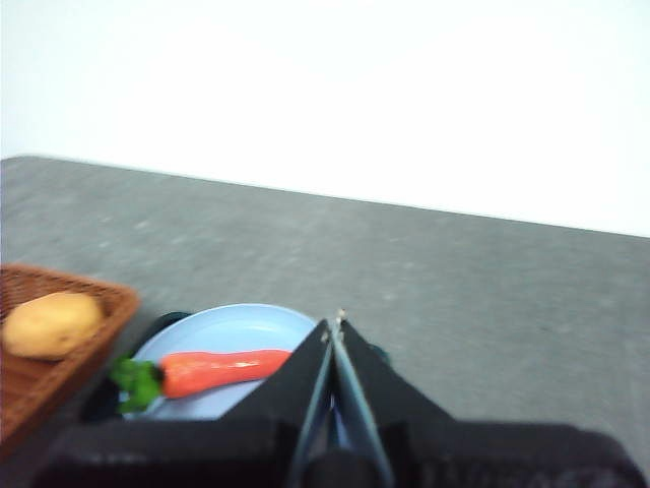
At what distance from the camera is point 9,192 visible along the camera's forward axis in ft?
2.60

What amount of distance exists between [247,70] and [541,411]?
650mm

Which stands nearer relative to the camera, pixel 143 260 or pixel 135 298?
pixel 135 298

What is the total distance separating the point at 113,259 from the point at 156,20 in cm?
41.0

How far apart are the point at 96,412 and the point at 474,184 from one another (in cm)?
62.4

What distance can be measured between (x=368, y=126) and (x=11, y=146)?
29.55 inches

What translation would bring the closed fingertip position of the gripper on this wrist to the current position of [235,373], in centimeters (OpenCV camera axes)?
(-9.2, 9.2, 30.4)

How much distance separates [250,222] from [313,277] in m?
0.18

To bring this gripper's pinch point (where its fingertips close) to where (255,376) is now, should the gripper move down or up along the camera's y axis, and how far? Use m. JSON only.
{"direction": "down", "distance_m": 0.098}

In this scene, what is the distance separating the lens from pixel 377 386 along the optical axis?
90 millimetres

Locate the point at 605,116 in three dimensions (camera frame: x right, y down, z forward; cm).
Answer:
(39.6, -18.3, 66.9)

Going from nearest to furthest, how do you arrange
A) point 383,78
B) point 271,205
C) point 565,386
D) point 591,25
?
point 565,386
point 591,25
point 383,78
point 271,205

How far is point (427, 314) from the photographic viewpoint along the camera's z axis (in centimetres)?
55.6

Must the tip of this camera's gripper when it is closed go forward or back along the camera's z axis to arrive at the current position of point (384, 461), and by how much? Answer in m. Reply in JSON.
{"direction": "back", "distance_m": 0.054}

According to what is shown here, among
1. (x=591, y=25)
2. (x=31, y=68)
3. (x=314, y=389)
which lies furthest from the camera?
(x=31, y=68)

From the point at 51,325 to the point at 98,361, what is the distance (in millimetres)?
53

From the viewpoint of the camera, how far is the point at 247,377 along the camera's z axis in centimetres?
43.3

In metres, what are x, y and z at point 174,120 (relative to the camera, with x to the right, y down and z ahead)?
(-0.290, -0.223, 0.841)

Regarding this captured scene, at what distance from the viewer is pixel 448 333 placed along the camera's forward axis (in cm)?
52.6

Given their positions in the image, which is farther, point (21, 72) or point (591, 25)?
point (21, 72)

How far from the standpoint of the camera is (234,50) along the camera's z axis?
0.75m

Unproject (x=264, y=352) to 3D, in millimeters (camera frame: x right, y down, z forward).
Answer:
(-67, 107, 447)

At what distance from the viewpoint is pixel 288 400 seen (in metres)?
0.09

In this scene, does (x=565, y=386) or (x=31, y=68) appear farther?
(x=31, y=68)

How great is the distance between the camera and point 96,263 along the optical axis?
621 millimetres

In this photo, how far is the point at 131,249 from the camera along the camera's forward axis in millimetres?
655

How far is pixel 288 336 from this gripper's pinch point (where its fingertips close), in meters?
0.38
